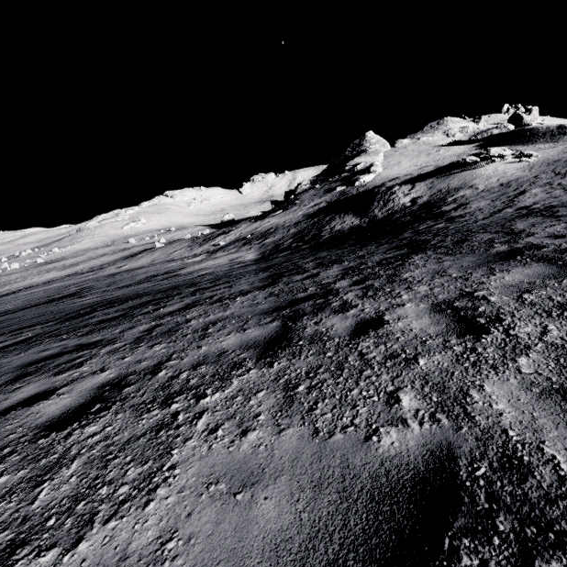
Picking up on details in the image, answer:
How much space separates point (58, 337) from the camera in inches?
261

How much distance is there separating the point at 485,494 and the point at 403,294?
3.26m

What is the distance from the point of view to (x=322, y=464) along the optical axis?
1.76 metres

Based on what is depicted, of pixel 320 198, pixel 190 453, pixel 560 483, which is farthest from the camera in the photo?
pixel 320 198

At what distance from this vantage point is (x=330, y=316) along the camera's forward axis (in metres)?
4.22

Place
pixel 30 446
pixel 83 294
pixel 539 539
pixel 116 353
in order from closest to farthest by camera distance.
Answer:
pixel 539 539, pixel 30 446, pixel 116 353, pixel 83 294

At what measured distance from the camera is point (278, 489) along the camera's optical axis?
1.66 meters

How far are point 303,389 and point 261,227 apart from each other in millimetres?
39970

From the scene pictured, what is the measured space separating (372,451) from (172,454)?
140cm

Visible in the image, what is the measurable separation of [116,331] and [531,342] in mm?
6571

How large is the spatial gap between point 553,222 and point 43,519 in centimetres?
1060

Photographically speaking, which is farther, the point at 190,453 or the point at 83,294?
the point at 83,294

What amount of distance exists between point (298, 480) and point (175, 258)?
41360 mm

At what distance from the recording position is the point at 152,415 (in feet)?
8.69

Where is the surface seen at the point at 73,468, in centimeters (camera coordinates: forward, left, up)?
(216, 156, -137)

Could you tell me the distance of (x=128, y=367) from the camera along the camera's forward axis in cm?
385

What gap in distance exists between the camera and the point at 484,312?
3310 mm

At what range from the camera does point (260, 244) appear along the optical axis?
102 ft

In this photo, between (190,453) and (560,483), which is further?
(190,453)

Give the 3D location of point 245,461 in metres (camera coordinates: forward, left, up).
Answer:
(1.92, 0.25, -1.17)

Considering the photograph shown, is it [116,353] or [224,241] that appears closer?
[116,353]

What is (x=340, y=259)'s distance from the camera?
9.70 metres

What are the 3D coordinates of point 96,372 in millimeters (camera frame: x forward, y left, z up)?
(3917, 2508, -1188)
